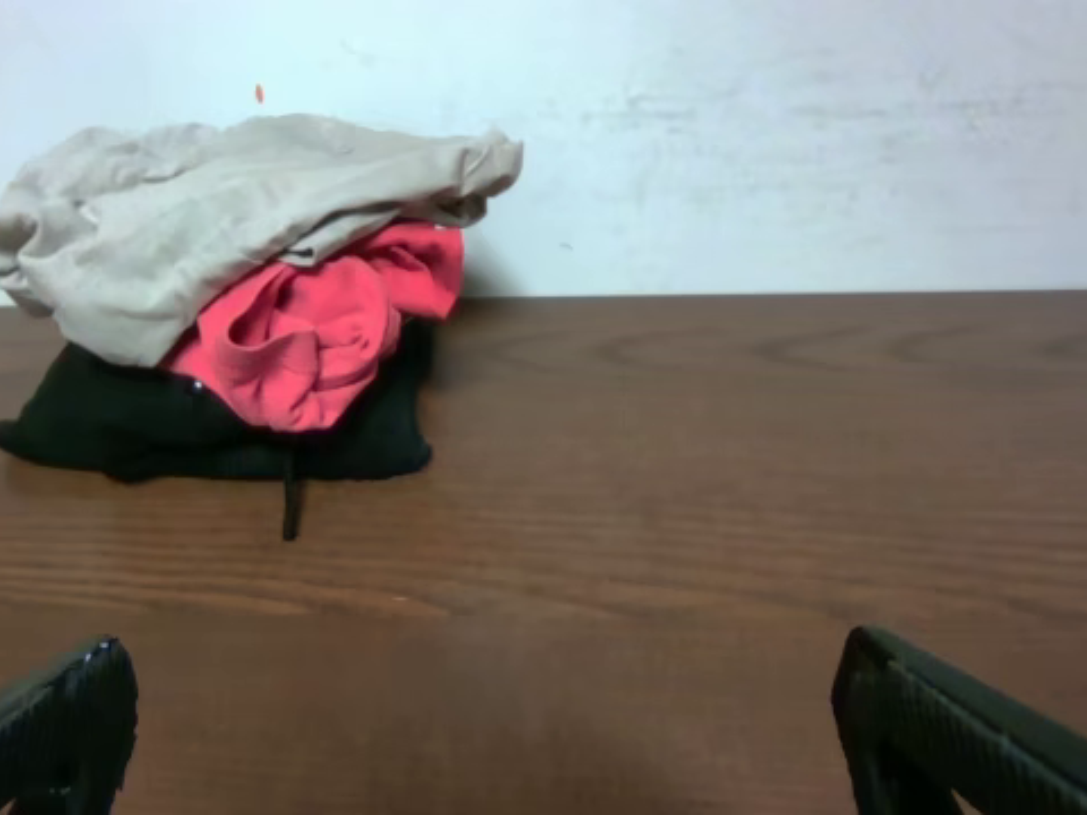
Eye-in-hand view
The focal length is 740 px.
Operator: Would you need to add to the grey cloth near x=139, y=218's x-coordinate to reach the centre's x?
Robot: yes
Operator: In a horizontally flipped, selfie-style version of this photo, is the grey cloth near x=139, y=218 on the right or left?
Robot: right
